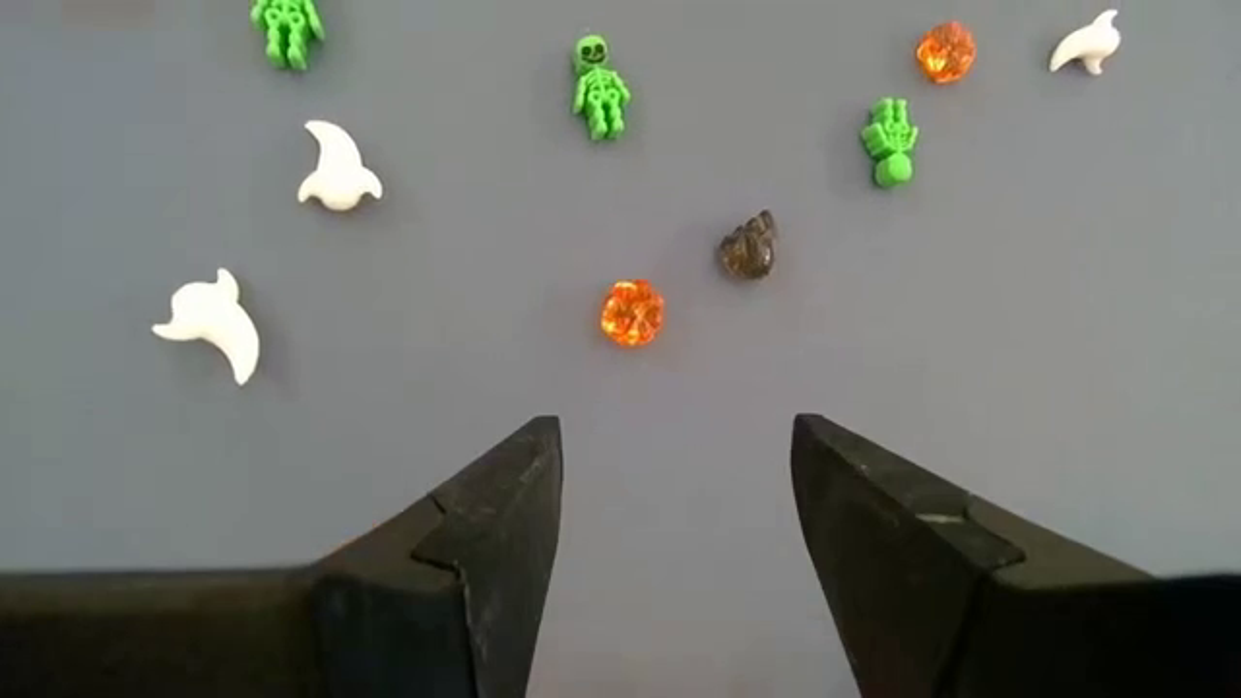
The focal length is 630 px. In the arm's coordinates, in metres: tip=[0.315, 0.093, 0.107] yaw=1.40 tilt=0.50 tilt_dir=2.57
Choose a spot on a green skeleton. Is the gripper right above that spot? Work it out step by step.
Green skeleton: pixel (602, 97)
Spot straight below the gripper: (574, 433)
Gap right in the picture ~ 0.006 m
Gap up in the picture ~ 0.116 m
Picture right, in the arm's axes = (cos(yaw), sin(yaw)) = (cos(1.40), sin(1.40)) = (0.170, 0.985)
Picture up, in the arm's axes = (-sin(yaw), cos(yaw)) = (-0.985, 0.170)
Move = gap right * picture right + gap up * picture up = 0.006 * (0.170, 0.985) + 0.116 * (-0.985, 0.170) = (-0.113, 0.026) m
Target = tip + move = (0.315, 0.093) + (-0.113, 0.026) = (0.202, 0.119) m
Length of the move = sqrt((-0.113)**2 + 0.026**2) = 0.116 m
Lined up (within 0.02 m)? 0.116 >= 0.02, so no
